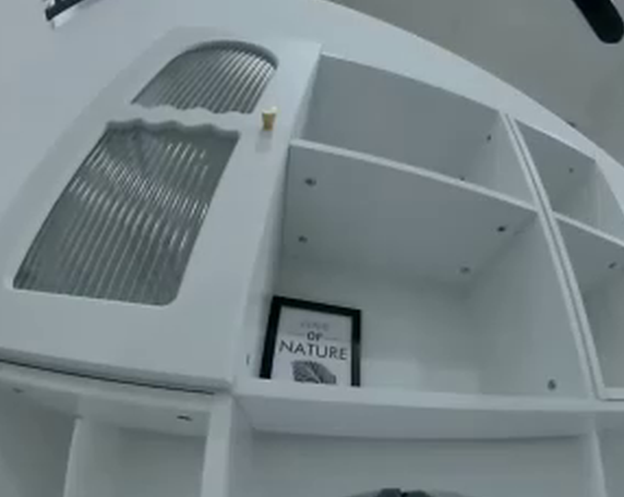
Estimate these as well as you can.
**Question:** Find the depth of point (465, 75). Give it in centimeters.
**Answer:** 150.0 cm from the camera.

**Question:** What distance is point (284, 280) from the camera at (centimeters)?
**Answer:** 59.7 cm or so.

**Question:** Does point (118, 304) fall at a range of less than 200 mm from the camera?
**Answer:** no

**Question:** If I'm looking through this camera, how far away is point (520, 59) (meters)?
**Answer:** It's roughly 3.706 m from the lens.

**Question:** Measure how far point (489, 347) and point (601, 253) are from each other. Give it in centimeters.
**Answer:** Around 30.3 cm.

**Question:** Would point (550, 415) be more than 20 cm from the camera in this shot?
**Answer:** yes

